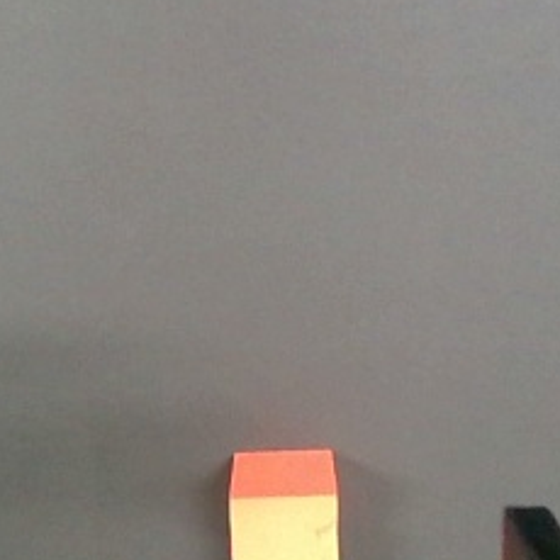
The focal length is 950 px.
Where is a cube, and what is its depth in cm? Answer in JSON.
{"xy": [283, 522], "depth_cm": 53.0}
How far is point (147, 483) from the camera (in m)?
0.588
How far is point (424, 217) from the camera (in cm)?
55.9
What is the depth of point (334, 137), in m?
0.551
